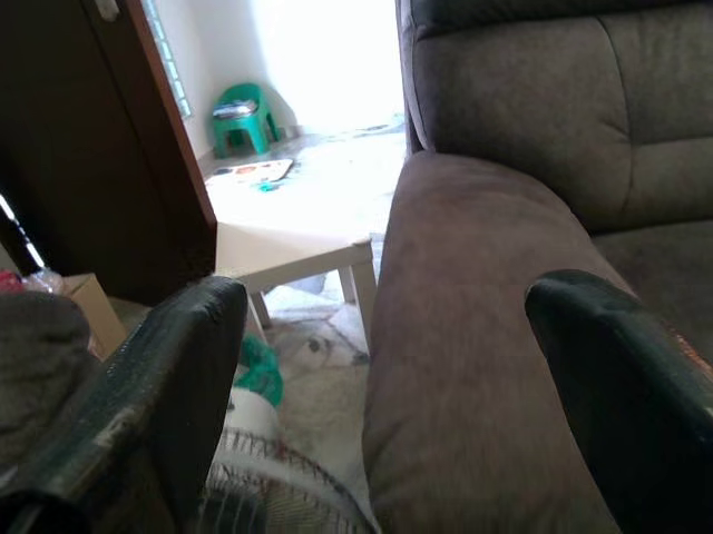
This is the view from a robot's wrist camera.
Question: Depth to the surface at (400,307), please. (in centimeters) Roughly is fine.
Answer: 39 centimeters.

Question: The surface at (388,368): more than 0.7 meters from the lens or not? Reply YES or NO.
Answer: NO.

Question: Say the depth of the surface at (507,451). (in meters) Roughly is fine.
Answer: 0.26 meters.

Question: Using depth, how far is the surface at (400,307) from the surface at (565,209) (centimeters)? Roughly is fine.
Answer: 37 centimeters.

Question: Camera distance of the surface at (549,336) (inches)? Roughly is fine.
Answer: 4 inches.

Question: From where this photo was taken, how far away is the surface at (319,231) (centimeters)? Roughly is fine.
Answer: 102 centimeters.

